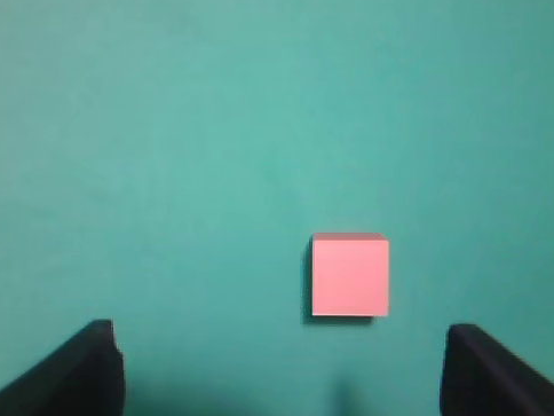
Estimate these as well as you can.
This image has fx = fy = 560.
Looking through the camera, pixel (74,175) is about 249 mm away.
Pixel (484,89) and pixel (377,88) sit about 46 mm from each other.
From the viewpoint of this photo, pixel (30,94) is 249 mm away.
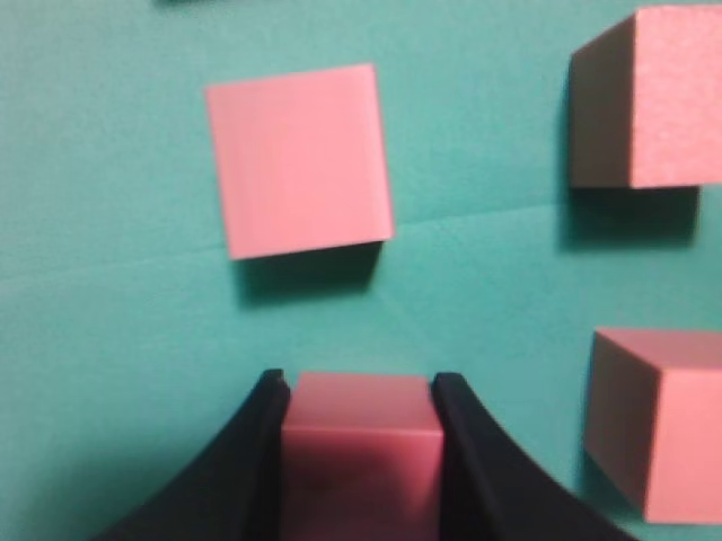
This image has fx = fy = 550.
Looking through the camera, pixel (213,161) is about 122 mm away.
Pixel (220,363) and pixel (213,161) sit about 46 mm from each other.
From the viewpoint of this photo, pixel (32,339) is 126 mm away.
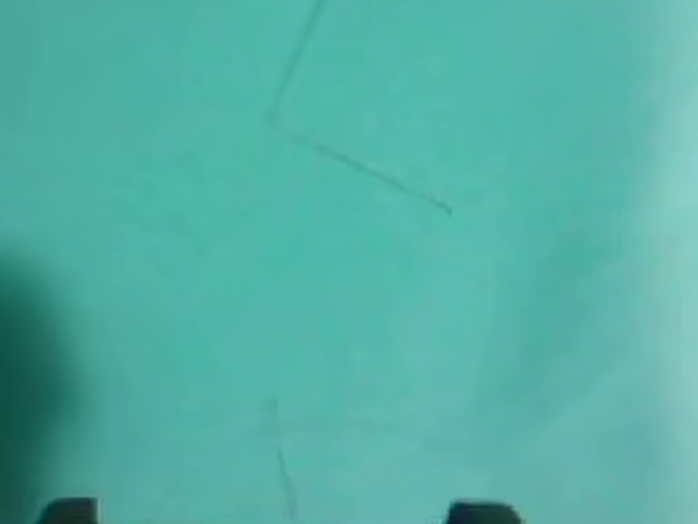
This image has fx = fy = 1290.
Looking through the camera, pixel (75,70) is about 169 mm away.
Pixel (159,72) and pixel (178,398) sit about 43 mm from each other.
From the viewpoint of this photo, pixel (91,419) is 173 mm away.
